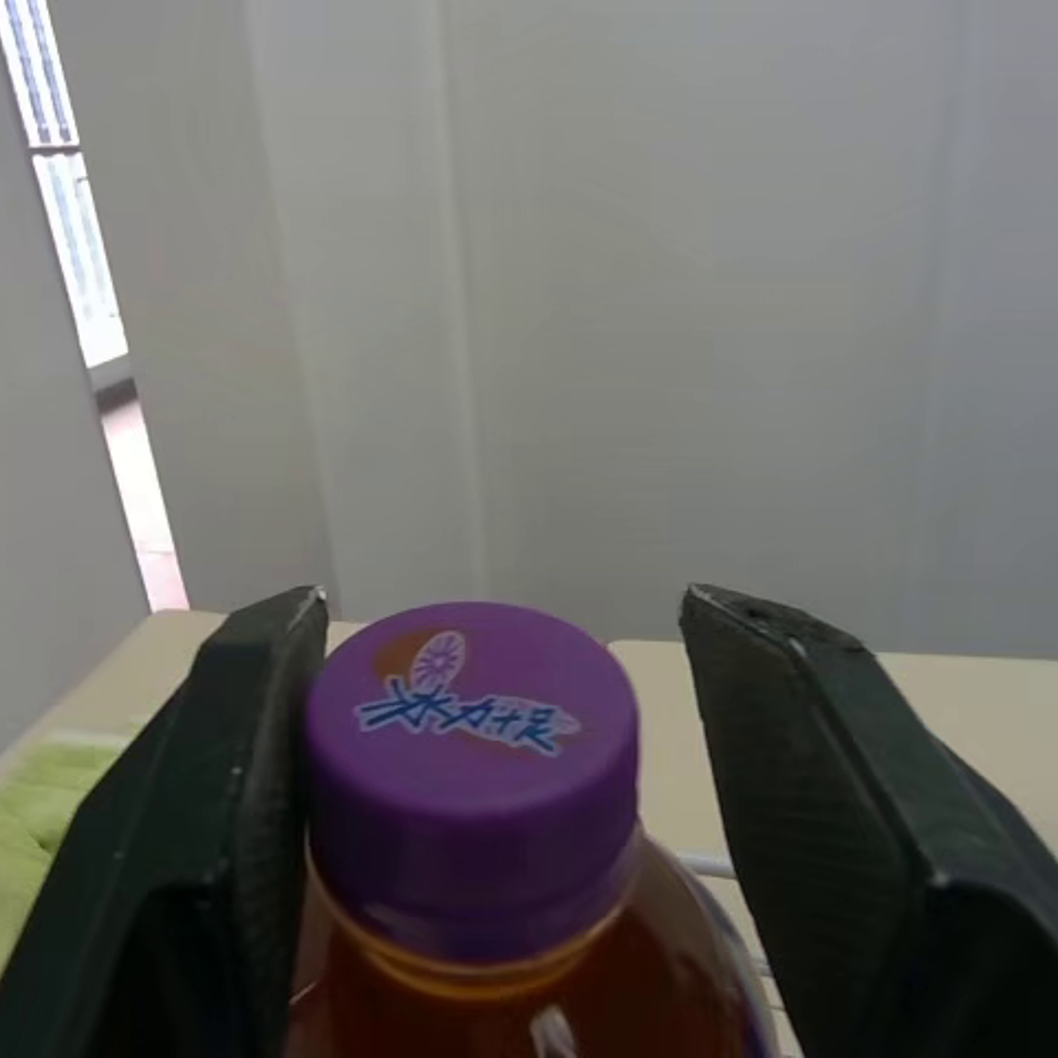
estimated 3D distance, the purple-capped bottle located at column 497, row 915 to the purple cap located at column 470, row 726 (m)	0.015
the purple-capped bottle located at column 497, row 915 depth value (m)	0.067
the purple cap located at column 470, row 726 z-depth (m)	0.072
